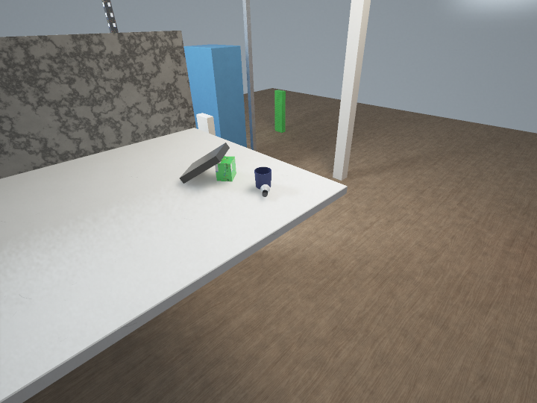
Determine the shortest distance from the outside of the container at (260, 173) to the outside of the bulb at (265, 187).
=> 0.3 in
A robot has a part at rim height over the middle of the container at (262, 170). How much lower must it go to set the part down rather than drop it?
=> 2.0 in
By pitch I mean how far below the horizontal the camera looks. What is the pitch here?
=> 32 degrees
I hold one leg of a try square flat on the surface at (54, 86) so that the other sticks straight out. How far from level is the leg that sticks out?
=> 0 degrees
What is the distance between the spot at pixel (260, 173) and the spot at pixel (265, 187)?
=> 3.4 in
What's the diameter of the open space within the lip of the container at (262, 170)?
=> 2.1 in
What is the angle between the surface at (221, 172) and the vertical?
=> 0 degrees
